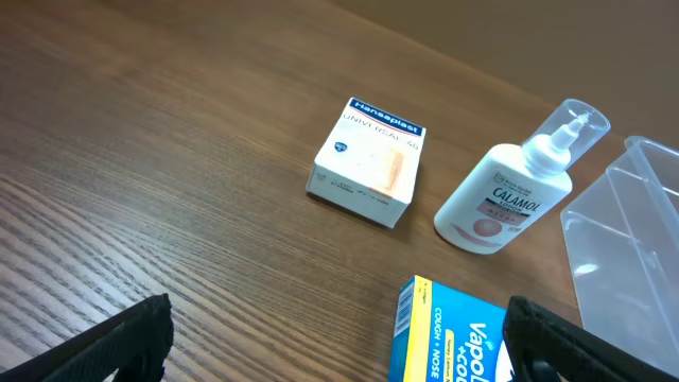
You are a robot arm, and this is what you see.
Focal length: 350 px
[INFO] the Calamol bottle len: 14 centimeters
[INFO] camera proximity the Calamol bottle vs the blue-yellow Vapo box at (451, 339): the blue-yellow Vapo box
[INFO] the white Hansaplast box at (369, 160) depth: 28 centimeters
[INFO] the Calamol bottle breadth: 6 centimeters
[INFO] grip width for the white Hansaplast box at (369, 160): 8 centimeters
